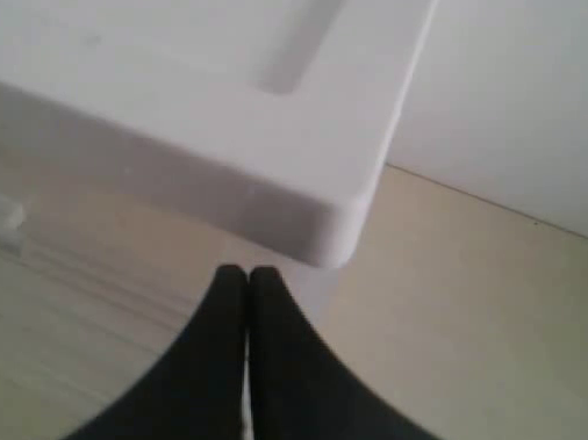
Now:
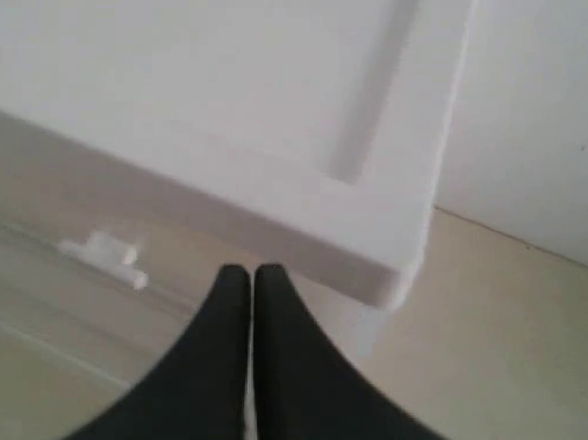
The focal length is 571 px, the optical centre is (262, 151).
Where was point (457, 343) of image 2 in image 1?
[445, 331]
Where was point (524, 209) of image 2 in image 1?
[518, 181]
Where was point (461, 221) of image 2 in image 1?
[450, 197]
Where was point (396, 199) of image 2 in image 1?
[310, 119]
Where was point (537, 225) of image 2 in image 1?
[533, 199]
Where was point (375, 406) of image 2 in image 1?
on the gripper
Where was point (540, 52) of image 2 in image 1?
out of view
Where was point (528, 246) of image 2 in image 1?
[524, 223]
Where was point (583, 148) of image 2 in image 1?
[583, 104]
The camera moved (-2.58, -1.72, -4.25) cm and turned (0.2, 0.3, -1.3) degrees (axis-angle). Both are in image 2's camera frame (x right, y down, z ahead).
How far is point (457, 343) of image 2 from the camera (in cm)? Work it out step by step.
Match in image 1: (445, 331)
Lens distortion: small
Without the rotation = (445, 331) rotated by (-0.2, -0.3, 1.3) degrees = (438, 337)
Shift in x = 438 - 457 = -19 px
Pixels from centre = 438 - 262 = 176 px
Depth = (focal length × move right - pixels from centre × move ahead) / shift = (571 × (-2.58) - 176 × (-4.25)) / (-19) = (-1473.18 - (-748)) / (-19) = -725.18 / (-19) = 38.2 cm
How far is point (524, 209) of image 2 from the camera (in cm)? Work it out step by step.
Match in image 1: (518, 181)
Lens distortion: small
Without the rotation = (518, 181) rotated by (-0.2, -0.3, 1.3) degrees = (514, 189)
Shift in y = 189 - 209 = -20 px
Pixels from centre = 189 - 151 = 38 px
Depth = (focal length × move down - pixels from centre × move ahead) / shift = (571 × (-1.72) - 38 × (-4.25)) / (-20) = (-982.12 - (-161.5)) / (-20) = -820.62 / (-20) = 41.0 cm
